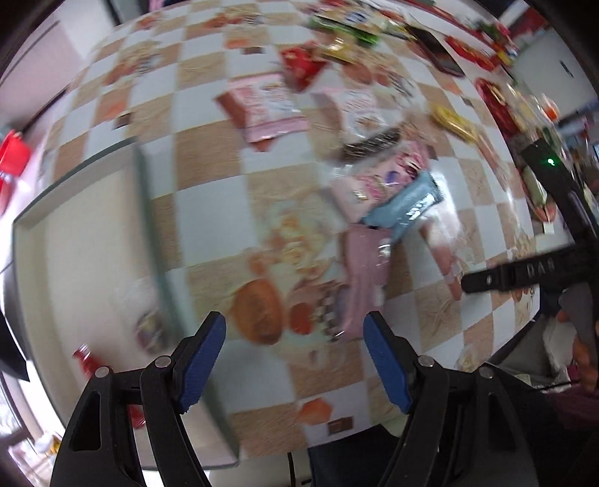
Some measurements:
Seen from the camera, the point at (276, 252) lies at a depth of 18.2 cm.
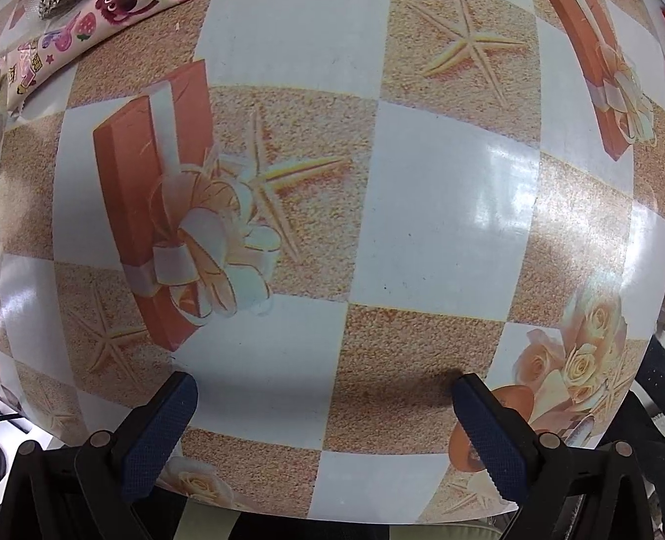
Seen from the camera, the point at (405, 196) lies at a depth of 13.4 cm.
